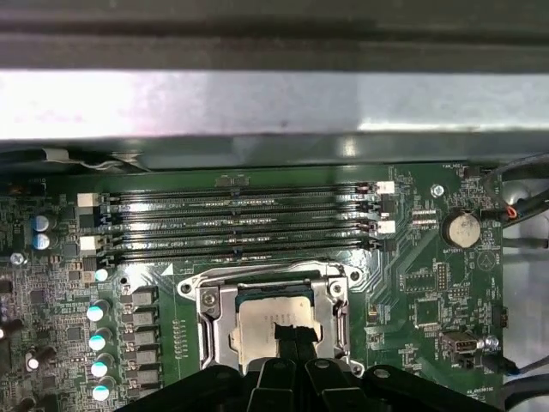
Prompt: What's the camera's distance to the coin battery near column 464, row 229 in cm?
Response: I'd say 19.8cm.

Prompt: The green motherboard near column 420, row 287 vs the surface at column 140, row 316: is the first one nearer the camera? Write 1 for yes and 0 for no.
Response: 0

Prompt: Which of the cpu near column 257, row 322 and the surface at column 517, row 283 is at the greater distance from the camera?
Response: The surface at column 517, row 283, by depth.

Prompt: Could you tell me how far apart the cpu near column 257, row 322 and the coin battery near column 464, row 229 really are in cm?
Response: About 13.1cm apart.

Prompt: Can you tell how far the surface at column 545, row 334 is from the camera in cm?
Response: About 23.1cm.

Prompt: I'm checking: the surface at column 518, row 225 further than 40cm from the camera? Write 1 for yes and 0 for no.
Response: 0

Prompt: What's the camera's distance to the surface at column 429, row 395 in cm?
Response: Estimated at 9.4cm.

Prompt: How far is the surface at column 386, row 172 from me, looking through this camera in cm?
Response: It's 19.6cm away.

